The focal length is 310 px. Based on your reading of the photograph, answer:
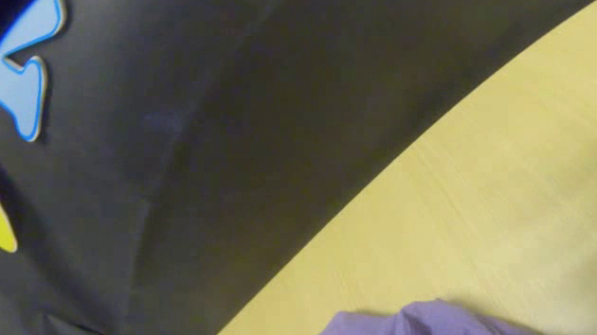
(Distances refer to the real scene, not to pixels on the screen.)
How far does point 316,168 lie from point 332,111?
85 millimetres

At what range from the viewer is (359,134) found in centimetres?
34.0

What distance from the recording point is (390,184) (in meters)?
0.320

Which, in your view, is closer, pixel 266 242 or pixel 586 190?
pixel 586 190

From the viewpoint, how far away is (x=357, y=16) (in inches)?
10.06

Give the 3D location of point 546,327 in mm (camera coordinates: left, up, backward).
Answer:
(-149, -113, -117)

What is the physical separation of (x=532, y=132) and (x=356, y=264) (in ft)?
0.754

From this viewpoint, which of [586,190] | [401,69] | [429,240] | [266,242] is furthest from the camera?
[266,242]

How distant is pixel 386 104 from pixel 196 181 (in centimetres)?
23.8

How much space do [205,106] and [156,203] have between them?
0.158 m

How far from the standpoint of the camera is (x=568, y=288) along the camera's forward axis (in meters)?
0.119

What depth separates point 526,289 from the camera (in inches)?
5.67

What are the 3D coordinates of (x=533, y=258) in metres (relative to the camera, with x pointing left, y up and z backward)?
(-0.156, -0.068, -0.152)

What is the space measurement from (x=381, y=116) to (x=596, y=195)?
0.775ft

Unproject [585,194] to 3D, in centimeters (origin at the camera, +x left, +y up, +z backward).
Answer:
(-19.2, -1.2, -13.9)

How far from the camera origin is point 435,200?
257mm

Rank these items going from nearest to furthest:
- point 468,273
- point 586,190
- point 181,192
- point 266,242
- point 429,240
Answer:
1. point 586,190
2. point 468,273
3. point 429,240
4. point 181,192
5. point 266,242

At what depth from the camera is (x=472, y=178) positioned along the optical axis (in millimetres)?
233

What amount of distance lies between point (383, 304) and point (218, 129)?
26.0cm

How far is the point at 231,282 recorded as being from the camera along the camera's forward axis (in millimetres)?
496

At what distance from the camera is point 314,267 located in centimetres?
36.3

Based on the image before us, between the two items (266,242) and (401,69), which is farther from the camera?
(266,242)

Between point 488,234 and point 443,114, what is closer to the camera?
point 488,234
